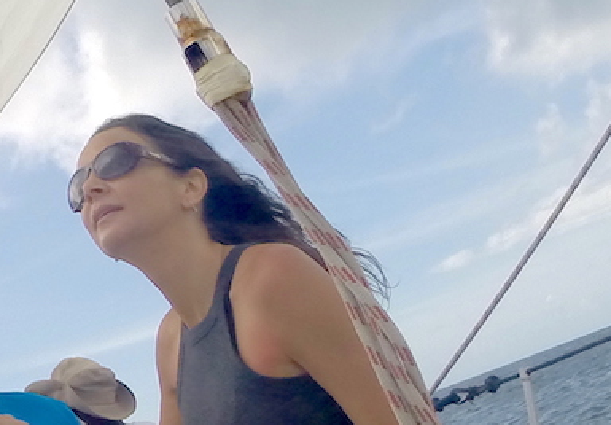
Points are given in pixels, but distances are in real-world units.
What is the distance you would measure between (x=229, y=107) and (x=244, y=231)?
0.44 m

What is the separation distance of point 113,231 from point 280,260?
221 mm

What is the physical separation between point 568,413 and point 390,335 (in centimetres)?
2099

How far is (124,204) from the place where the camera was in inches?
50.6

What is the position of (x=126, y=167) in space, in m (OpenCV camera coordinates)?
(-0.21, -0.05, 1.31)

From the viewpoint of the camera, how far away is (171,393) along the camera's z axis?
4.87 feet

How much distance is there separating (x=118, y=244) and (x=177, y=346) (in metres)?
0.21

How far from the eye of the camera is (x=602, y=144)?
2.29m

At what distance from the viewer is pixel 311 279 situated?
45.2 inches

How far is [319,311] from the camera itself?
3.64 feet

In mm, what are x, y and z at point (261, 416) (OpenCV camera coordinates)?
(-45, 205, 1141)

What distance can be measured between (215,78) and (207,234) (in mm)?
435

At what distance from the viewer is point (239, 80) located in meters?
0.91

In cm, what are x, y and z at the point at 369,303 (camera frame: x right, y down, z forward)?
(5, 7, 86)

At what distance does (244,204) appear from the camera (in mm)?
1366

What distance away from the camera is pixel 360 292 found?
86cm

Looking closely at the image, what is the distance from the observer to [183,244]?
129 cm

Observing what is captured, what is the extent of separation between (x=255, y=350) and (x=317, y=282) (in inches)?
3.7
